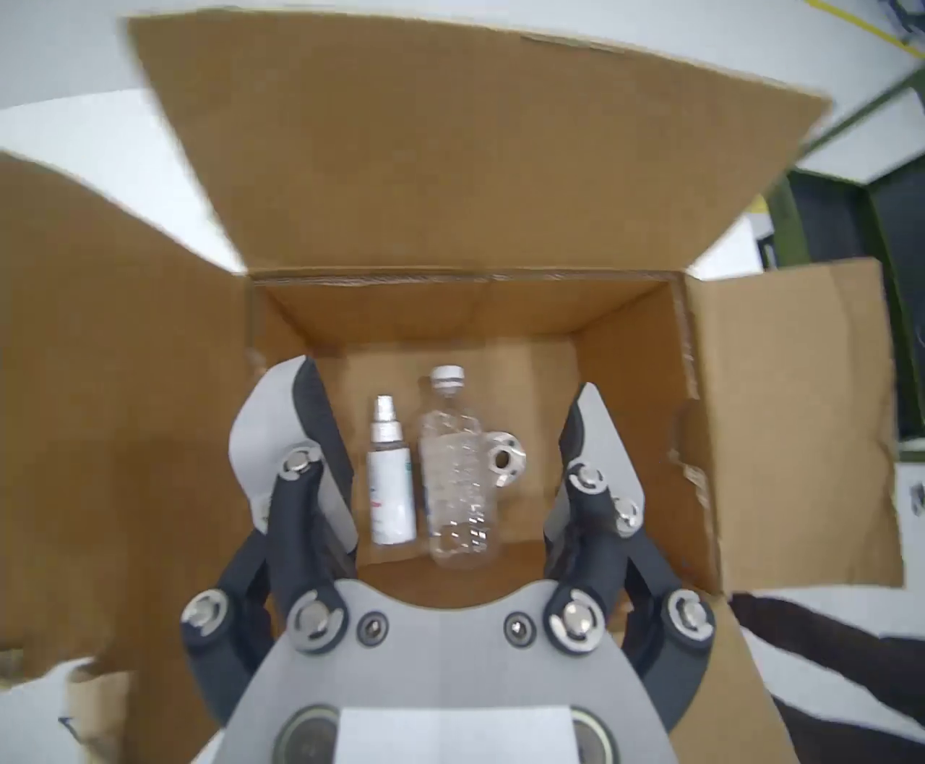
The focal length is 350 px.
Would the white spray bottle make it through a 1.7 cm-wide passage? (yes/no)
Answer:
no
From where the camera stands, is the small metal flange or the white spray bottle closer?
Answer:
white spray bottle
